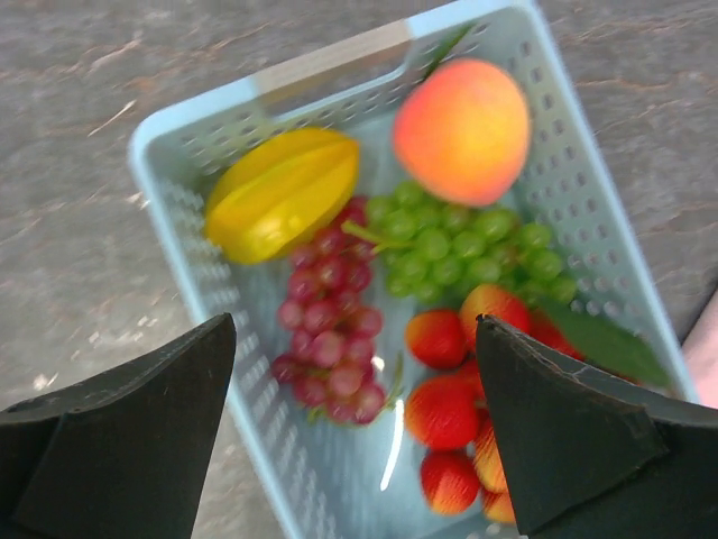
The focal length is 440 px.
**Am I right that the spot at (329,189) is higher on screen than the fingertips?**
yep

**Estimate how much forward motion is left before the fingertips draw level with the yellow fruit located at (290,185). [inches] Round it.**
4

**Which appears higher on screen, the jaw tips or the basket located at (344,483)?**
the jaw tips

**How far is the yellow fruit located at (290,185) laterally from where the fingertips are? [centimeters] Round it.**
3 to the left

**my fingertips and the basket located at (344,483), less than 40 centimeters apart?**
yep

